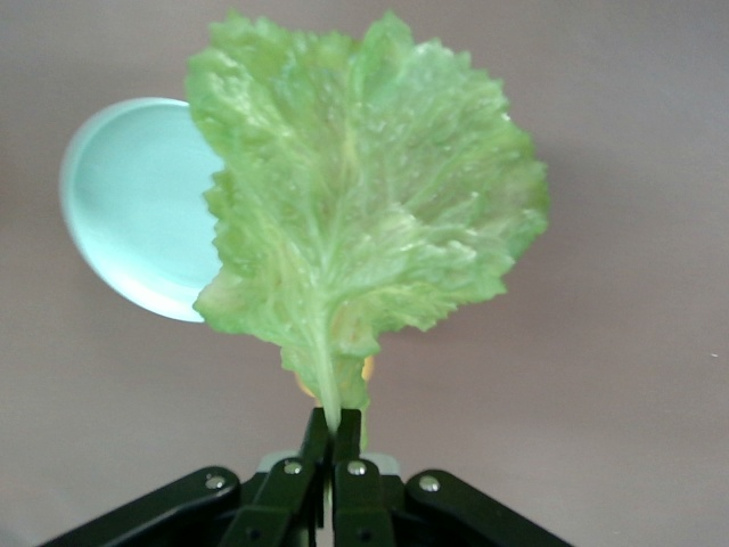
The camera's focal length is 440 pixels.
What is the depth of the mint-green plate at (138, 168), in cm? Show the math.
True size ≈ 18.5 cm
Edge pixels: (138, 304), (142, 98)
Size in the image = √((142 − 138)² + (304 − 98)²) = 206 px
Distance from the camera = focal length × true size / size in the image = 440 × 18.5 / 206 = 39.5 cm
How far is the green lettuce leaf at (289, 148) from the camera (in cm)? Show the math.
True size ≈ 13.1 cm
Edge pixels: (189, 64), (471, 301)
Size in the image = √((471 − 189)² + (301 − 64)²) = 368 px
Distance from the camera = focal length × true size / size in the image = 440 × 13.1 / 368 = 15.7 cm
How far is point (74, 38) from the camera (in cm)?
34.4
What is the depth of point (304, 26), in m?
0.34
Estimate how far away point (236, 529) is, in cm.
8.8
